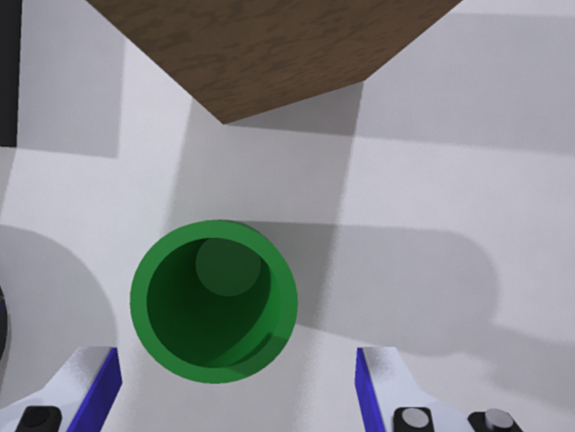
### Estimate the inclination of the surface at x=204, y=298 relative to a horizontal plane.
82°

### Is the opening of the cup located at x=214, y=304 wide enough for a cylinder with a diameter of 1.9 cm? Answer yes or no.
yes

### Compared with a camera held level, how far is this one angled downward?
83°

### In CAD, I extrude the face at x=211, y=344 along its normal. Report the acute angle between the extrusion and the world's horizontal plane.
7°

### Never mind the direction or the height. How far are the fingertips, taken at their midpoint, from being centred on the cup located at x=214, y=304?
1.1 cm

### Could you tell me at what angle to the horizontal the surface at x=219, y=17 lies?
90°

